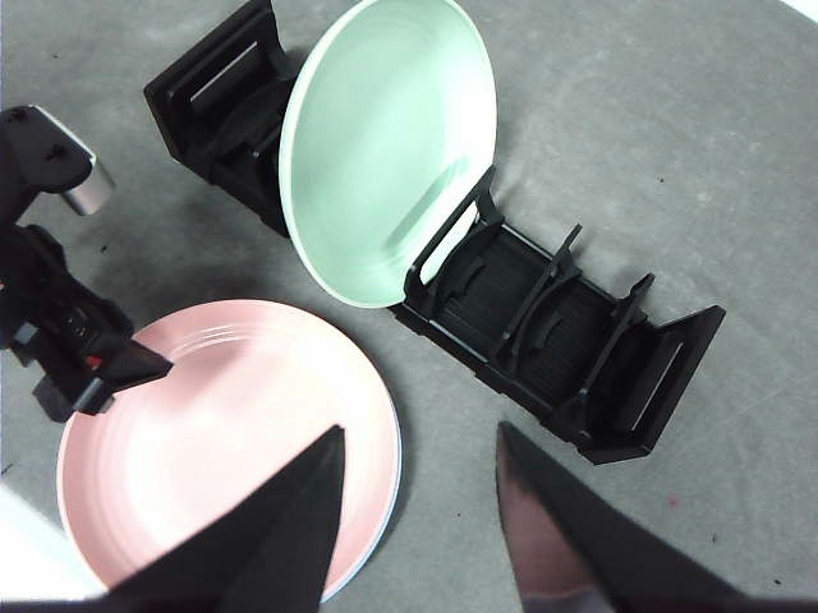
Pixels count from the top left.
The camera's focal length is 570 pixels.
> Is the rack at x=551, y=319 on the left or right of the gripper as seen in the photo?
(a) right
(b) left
(a) right
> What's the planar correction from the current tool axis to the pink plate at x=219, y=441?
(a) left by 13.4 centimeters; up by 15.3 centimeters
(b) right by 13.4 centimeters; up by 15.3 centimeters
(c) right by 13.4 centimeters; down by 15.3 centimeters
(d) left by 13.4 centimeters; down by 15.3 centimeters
(d) left by 13.4 centimeters; down by 15.3 centimeters
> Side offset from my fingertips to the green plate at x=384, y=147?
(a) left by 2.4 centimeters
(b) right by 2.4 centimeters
(a) left by 2.4 centimeters
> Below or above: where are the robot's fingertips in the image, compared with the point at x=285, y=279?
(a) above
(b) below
(b) below
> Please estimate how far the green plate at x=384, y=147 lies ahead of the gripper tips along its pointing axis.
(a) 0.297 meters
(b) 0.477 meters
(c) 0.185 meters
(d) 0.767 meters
(a) 0.297 meters
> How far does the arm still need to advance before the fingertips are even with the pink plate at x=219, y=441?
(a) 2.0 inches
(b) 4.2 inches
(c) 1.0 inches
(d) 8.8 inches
(d) 8.8 inches
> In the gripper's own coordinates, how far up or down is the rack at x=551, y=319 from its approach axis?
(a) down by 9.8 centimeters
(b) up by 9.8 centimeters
(a) down by 9.8 centimeters
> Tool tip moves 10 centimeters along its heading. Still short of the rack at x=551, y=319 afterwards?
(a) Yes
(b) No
(a) Yes
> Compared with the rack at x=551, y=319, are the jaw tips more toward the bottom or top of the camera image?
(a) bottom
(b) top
(a) bottom
